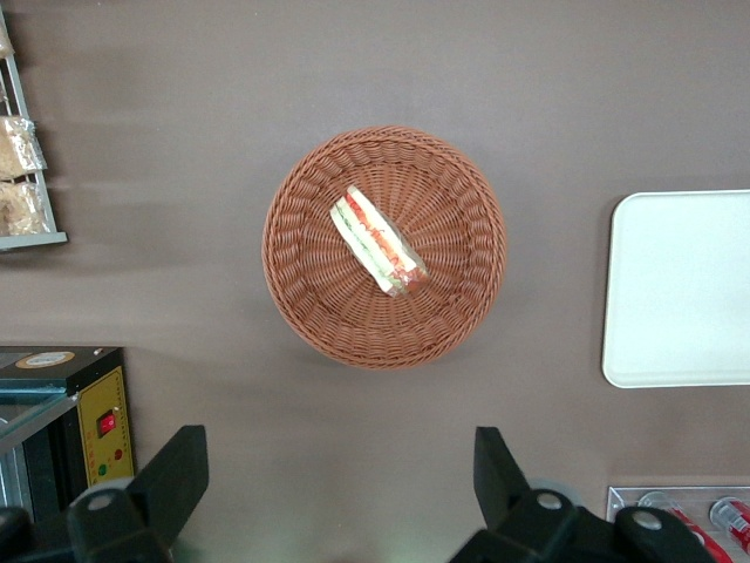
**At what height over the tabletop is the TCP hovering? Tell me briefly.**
To bring its tips level with the tabletop, the hand must descend 17.6 inches.

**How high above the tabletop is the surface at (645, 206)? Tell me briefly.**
Measured up from the tabletop, the surface at (645, 206) is at 0.0 inches.

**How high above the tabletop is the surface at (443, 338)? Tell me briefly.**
Measured up from the tabletop, the surface at (443, 338) is at 1.8 inches.

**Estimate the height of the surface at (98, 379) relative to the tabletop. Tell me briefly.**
Measured up from the tabletop, the surface at (98, 379) is at 2.5 inches.

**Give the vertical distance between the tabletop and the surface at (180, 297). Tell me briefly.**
Relative to the tabletop, the height of the surface at (180, 297) is 0.0 inches.

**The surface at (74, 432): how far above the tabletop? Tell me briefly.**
Relative to the tabletop, the height of the surface at (74, 432) is 4.6 inches.

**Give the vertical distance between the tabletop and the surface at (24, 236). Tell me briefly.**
The surface at (24, 236) is 2.3 inches above the tabletop.

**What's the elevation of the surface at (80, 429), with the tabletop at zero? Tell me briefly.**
Relative to the tabletop, the height of the surface at (80, 429) is 4.3 inches.

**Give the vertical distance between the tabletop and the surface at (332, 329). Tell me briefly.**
Relative to the tabletop, the height of the surface at (332, 329) is 1.2 inches.

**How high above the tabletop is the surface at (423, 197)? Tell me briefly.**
Relative to the tabletop, the height of the surface at (423, 197) is 0.6 inches.

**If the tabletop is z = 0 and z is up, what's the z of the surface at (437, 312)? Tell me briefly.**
The surface at (437, 312) is 0.7 inches above the tabletop.

